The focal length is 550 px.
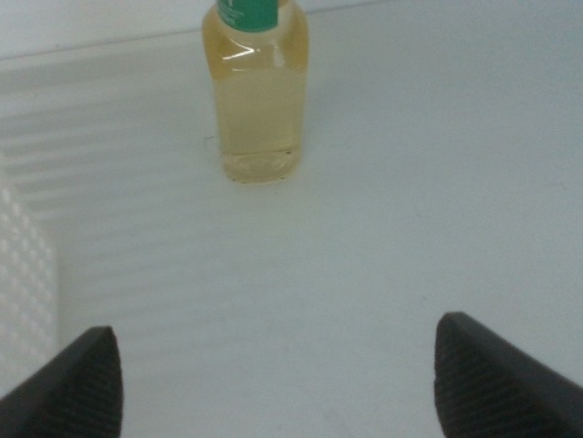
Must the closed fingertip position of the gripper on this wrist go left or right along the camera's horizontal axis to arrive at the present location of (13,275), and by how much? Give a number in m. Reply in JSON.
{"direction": "left", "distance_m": 0.152}

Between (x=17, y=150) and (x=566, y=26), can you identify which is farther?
(x=566, y=26)

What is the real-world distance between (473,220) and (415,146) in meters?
0.077

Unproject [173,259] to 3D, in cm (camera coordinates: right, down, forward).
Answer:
(-8.6, 3.0, 39.5)

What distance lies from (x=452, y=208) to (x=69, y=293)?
28.8 cm

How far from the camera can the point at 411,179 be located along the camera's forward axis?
17.21 inches

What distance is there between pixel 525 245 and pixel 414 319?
104 millimetres

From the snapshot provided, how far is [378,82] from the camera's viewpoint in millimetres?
486

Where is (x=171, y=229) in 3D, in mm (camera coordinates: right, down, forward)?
(-89, 8, 407)

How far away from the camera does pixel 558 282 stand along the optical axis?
0.395 meters

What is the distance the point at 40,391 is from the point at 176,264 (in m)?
0.310

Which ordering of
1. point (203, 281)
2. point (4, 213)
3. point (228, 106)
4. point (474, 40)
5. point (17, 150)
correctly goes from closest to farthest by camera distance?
1. point (4, 213)
2. point (228, 106)
3. point (203, 281)
4. point (17, 150)
5. point (474, 40)

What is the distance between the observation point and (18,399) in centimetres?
8.4

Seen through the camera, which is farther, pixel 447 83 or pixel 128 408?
pixel 447 83

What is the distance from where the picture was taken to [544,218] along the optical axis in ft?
1.384

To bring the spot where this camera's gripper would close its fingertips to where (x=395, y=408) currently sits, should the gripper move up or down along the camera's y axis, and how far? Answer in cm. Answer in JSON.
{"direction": "down", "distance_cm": 8.7}

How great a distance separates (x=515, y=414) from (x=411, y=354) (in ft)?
0.937

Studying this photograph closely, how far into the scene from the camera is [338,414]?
345 mm

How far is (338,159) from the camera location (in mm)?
444

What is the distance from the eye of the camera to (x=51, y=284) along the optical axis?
1.222ft

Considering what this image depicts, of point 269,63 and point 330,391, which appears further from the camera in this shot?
point 330,391

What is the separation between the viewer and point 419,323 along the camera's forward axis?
37.6 centimetres

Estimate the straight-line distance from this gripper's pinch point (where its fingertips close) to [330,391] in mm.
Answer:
247

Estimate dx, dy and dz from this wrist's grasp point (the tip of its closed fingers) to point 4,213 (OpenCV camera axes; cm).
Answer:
(-15.0, -3.4, 16.6)

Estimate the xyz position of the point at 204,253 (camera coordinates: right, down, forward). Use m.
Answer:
(-0.063, 0.025, 0.397)

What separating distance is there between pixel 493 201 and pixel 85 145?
326mm

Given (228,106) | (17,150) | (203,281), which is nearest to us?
(228,106)
